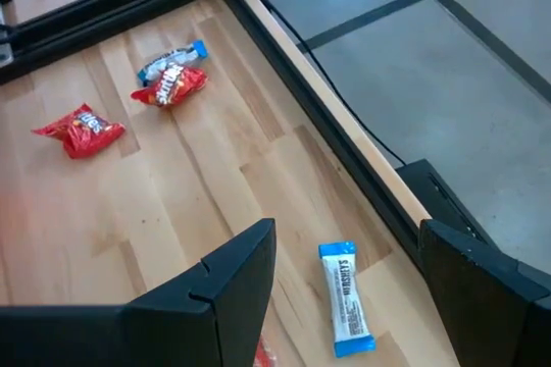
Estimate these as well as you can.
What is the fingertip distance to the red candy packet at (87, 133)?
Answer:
Roughly 0.387 meters.
